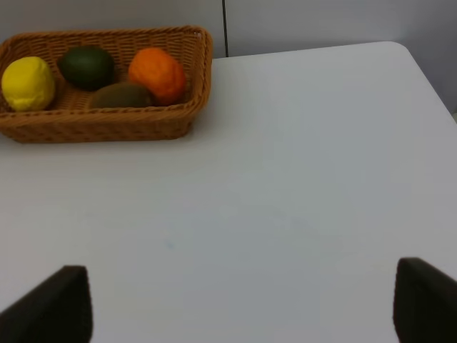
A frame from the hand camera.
Prompt: How far does the TCP still need to travel forward to reach the level of the tan basket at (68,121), in metres? Leave out the unit.
Response: 0.387

Prompt: To center the gripper on the tan basket, go left or right?
Response: left

